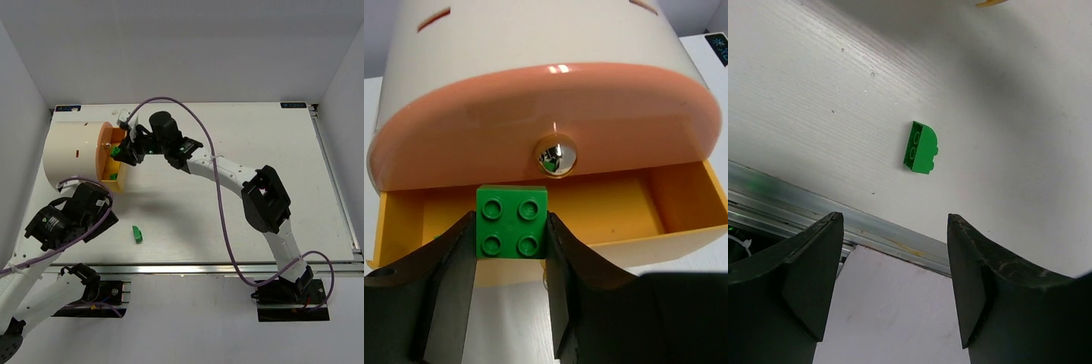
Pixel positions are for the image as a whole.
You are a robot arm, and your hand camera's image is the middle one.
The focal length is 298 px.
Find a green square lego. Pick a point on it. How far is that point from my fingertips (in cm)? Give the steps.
Where the fingertips would meet: at (512, 219), depth ≈ 14.9 cm
Green square lego: at (512, 208), depth ≈ 13.2 cm
Forward = object depth - fingertip depth = 13.2 - 14.9 = -1.7 cm
Right of the fingertips ≈ 0.1 cm
Down from the fingertips ≈ -0.7 cm
Total distance = √(forward² + right² + down²) = √((-1.7)² + 0.1² + (-0.7)²) = 1.8 cm
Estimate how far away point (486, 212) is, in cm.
13.2
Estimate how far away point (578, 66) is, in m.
0.12
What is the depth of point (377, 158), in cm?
15.8
